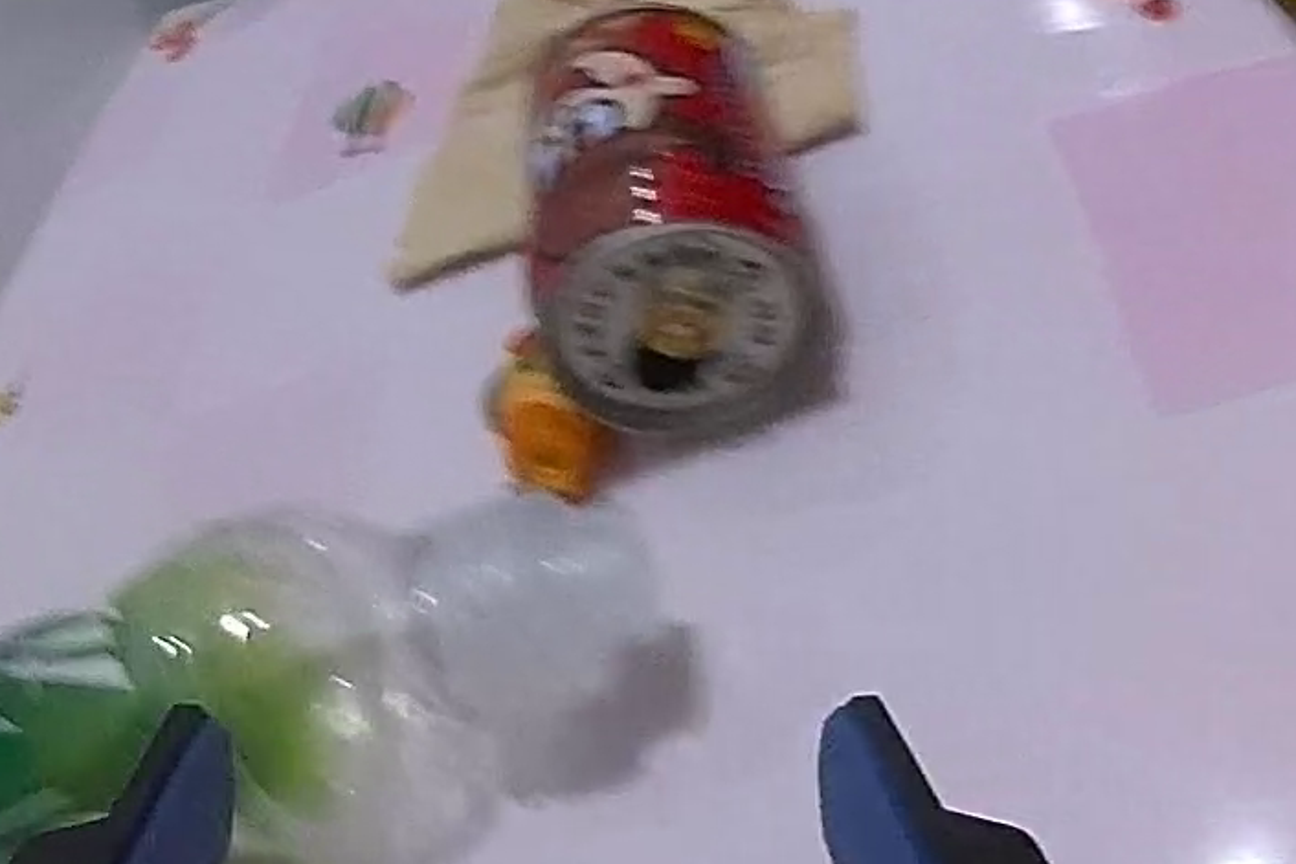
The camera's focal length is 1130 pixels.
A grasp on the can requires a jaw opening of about 5.6 cm.
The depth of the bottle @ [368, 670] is 20.2 cm.
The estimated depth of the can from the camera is 22.2 cm.
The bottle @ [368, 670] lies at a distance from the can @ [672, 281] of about 9.6 cm.
